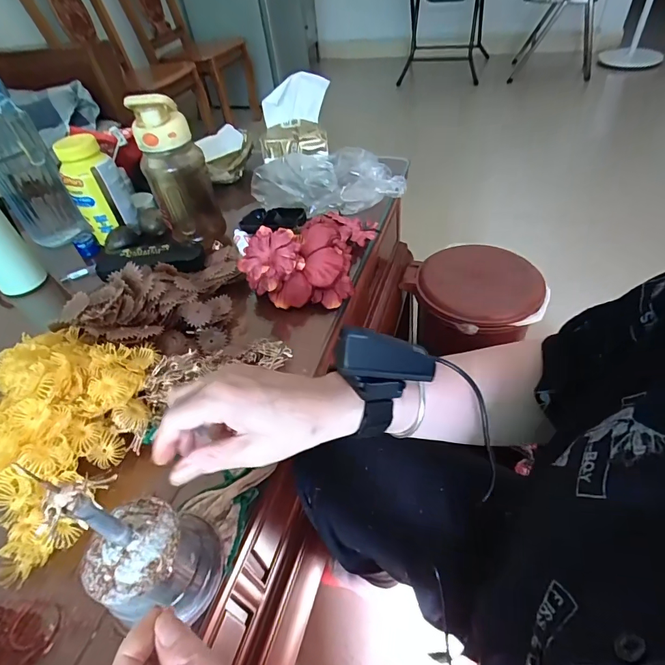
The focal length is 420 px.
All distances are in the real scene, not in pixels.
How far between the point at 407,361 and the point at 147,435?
281 millimetres

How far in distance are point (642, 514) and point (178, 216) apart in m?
0.651

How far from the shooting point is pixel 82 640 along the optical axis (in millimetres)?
314

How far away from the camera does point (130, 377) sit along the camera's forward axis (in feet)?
1.306

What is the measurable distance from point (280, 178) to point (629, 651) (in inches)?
25.55

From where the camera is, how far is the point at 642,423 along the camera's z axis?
20.6 centimetres

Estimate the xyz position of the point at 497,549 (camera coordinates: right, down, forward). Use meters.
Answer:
(0.158, 0.208, 0.398)

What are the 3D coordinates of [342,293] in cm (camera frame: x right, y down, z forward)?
(1.3, -5.2, 55.3)

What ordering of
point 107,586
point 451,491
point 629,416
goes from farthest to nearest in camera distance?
point 451,491 → point 107,586 → point 629,416

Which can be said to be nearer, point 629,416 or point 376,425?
point 629,416

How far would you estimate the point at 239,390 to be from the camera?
278 mm

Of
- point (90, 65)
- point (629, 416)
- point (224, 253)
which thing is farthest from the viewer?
point (90, 65)

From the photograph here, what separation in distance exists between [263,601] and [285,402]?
31.9cm

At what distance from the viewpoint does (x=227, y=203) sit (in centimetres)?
87.1

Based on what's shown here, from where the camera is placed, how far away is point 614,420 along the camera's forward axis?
8.71 inches

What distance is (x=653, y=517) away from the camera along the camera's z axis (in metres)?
0.180

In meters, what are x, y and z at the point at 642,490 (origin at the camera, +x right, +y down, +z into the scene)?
(0.141, 0.072, 0.189)

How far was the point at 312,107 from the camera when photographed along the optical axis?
776 millimetres

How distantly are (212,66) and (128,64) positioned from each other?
1.426 feet

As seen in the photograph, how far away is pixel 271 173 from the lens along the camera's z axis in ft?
2.190

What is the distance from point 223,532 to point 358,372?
0.633 ft

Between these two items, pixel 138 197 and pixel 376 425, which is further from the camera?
pixel 138 197

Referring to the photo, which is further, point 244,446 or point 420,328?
point 420,328
